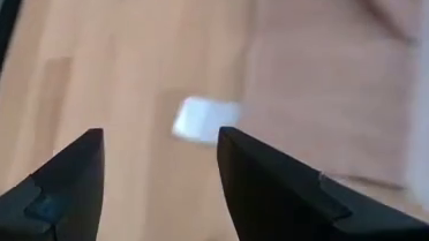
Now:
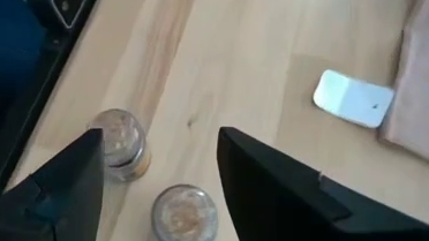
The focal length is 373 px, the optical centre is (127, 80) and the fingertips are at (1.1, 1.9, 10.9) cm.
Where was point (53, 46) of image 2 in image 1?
out of view
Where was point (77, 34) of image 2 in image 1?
out of view
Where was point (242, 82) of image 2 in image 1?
[117, 129]
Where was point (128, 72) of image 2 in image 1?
[26, 141]
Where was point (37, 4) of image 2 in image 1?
out of view
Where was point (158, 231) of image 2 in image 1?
out of view
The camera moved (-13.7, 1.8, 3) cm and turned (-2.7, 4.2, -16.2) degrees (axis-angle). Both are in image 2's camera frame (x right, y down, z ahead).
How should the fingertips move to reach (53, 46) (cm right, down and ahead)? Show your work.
Same point in image 1: out of view, so can't triangulate
Estimated depth ~ 34.7 cm
Right of the camera = (x - centre x) * depth / focal length = (53 - 127) * 34.7 / 373 = -6.9 cm
Down from the camera = (y - centre y) * depth / focal length = (46 - 80) * 34.7 / 373 = -3.2 cm
From the fingertips = (right, down, depth) - fingertips = (-6.9, -3.2, 34.7) - (1.1, 1.9, 10.9) = (-8.0, -5.1, 23.8) cm
If I closed now, would that point be between the fingertips? no
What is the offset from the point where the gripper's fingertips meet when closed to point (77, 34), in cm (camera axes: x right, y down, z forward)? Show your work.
Same point in image 1: out of view, so can't triangulate
Estimated depth ~ 35.7 cm
Right of the camera = (x - centre x) * depth / focal length = (77 - 127) * 35.7 / 373 = -4.8 cm
Down from the camera = (y - centre y) * depth / focal length = (34 - 80) * 35.7 / 373 = -4.4 cm
From the fingertips = (right, down, depth) - fingertips = (-4.8, -4.4, 35.7) - (1.1, 1.9, 10.9) = (-5.9, -6.3, 24.8) cm
If I closed now, would that point be between the fingertips? no
